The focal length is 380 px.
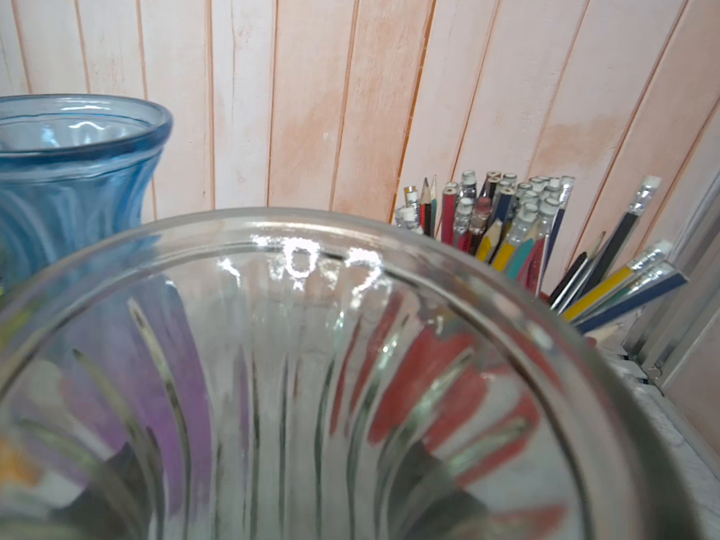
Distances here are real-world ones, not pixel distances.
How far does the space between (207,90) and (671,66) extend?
0.403m

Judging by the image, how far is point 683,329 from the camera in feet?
1.502

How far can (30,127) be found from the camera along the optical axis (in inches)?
5.77

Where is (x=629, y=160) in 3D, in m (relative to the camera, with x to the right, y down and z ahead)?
(0.236, -0.096, 0.409)

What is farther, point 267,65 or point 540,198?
point 267,65

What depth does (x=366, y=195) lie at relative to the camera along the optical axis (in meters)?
0.415

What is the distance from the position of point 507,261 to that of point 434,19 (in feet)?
0.788

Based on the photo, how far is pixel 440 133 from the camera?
1.277 ft

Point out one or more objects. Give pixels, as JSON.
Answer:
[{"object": "clear glass vase", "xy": [288, 378]}]

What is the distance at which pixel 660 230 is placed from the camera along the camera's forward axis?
0.444m

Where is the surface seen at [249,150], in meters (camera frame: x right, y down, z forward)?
(-0.120, -0.122, 0.385)

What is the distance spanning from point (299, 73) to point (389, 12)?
9.3 centimetres

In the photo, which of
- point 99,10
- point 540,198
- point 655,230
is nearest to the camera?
point 540,198

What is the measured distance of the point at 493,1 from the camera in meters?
0.339

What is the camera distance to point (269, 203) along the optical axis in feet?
1.354

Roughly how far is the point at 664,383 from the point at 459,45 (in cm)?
38.3

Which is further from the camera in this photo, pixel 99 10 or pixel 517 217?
pixel 99 10

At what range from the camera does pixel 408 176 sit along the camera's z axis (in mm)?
408
